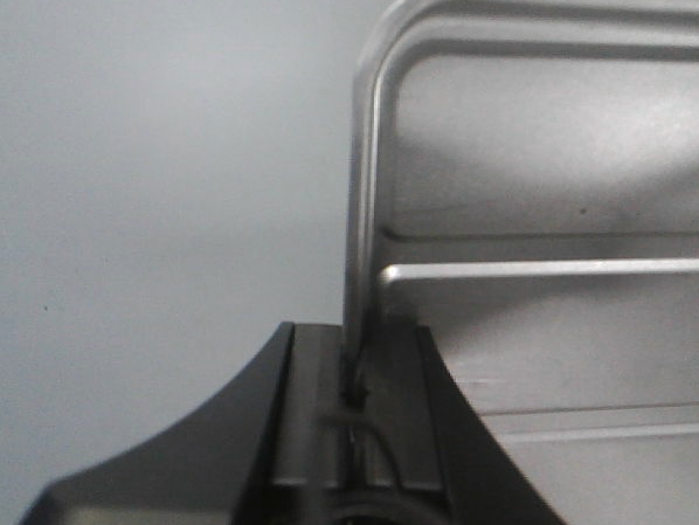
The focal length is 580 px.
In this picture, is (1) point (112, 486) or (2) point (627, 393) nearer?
(1) point (112, 486)

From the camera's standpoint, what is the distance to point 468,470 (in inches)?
3.00

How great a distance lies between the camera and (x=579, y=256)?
13.6 centimetres

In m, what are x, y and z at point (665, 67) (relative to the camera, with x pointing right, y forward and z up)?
(0.067, 0.123, 0.041)

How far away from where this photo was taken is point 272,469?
8.1 centimetres

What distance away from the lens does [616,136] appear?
0.130 m

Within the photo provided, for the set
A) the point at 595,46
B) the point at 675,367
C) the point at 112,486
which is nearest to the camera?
the point at 112,486

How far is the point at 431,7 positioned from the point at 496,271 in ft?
0.190

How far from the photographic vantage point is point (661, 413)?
0.503 ft

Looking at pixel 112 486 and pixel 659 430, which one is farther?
pixel 659 430

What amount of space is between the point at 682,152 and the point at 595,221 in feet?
0.078

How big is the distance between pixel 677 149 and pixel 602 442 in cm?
7.7

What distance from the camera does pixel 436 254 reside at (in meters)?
0.129

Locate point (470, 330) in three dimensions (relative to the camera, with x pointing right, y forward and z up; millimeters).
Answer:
(28, 136, -16)

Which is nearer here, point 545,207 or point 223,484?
point 223,484

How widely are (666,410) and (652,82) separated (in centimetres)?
8.4

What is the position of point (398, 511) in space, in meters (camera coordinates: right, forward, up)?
(0.006, 0.074, -0.031)

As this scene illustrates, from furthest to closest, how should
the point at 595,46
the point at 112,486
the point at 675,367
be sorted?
1. the point at 675,367
2. the point at 595,46
3. the point at 112,486

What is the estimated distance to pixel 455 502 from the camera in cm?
7.0

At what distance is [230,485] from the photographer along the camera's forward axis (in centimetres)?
6.6

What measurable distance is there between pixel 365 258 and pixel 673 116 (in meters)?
0.076

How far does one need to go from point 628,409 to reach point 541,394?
2.3 centimetres

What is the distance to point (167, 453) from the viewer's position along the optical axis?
73 mm
